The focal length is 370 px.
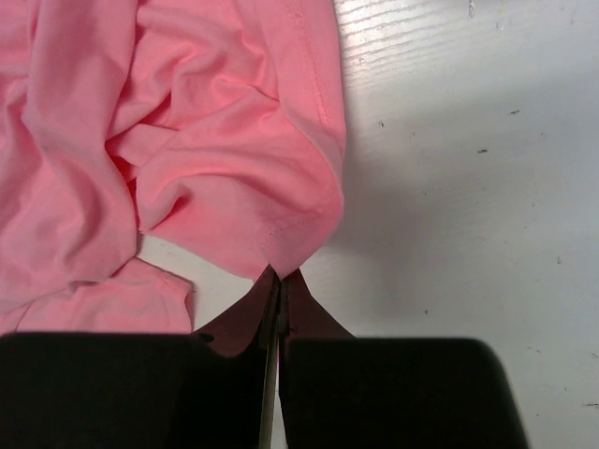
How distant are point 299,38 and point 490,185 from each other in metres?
0.121

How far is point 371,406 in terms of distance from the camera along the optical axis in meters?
0.030

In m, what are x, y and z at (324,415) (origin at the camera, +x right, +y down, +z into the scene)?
(0.002, 0.015, 0.030)

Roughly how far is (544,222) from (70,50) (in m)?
0.260

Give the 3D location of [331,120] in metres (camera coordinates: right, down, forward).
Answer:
(0.016, -0.054, 0.181)

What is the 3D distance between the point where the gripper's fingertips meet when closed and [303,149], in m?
0.073

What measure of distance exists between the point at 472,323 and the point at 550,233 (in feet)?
0.220

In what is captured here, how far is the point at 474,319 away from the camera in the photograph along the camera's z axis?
0.712ft

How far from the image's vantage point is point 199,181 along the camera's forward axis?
200 millimetres

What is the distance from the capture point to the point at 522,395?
22.9 centimetres

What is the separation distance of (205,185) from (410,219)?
11.4 centimetres

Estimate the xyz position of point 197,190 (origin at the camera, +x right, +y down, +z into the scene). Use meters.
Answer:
(-0.057, -0.022, 0.204)

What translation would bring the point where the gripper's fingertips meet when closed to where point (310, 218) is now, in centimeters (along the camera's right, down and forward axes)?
(1.2, -2.3, 3.7)

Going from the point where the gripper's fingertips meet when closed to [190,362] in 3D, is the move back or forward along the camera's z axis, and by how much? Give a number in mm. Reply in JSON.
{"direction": "back", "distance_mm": 115}

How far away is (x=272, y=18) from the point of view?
17.1 centimetres

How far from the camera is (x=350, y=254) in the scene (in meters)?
0.218

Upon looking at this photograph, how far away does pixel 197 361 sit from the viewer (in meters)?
0.037

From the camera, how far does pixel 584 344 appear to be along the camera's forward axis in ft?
0.685

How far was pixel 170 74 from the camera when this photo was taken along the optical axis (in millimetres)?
197

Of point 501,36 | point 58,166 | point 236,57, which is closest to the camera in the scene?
point 501,36

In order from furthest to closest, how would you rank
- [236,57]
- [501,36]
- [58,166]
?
[58,166]
[236,57]
[501,36]

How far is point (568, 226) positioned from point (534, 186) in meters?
0.029

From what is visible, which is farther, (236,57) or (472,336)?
(472,336)

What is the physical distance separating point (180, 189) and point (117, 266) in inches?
3.40

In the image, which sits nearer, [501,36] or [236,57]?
[501,36]

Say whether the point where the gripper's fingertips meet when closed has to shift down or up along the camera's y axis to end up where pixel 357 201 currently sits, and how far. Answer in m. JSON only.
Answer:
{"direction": "up", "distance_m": 0.033}
